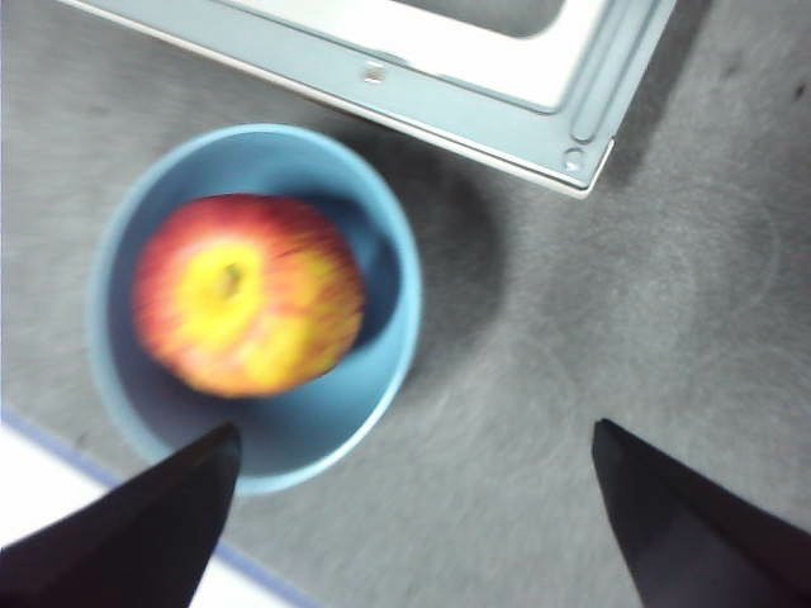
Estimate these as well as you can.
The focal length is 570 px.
Putting the blue strip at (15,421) into the spot the apple currently occupies means moving it which way in the image, left or right?
1) right 2) left
1
Pulling a string tight with the blue strip as the anchor and the apple as the far end, which way does it stretch in the image, right or left?
1) right 2) left
1
A shout from the camera bounces off each object. Which of the blue strip or the apple sends its echo back quicker?
1) the blue strip 2) the apple
2
With two side-by-side cameras at this spot, which would have the bigger pixel offset between views: the apple or the blue strip?
1) the blue strip 2) the apple
2
Reading the picture as a north-up map, is the apple further north than the blue strip?
1) yes 2) no
1
